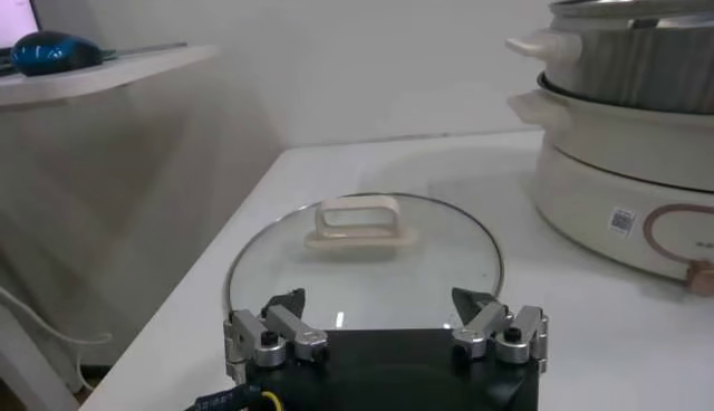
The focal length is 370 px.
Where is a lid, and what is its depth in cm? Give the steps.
Pixel: (377, 252)
Opposite edges: (234, 261), (501, 261)
Apparent size = 501 - 234 = 267 px
Real size ≈ 28.8 cm
Distance from the camera = focal length · real size / apparent size = 370 · 28.8 / 267 = 39.9 cm
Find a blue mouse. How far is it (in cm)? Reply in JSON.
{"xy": [48, 51], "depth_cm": 36.4}
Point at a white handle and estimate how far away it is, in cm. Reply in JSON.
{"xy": [553, 46], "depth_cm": 31.4}
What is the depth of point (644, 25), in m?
0.255
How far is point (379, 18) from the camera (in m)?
0.624
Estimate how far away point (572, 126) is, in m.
0.335
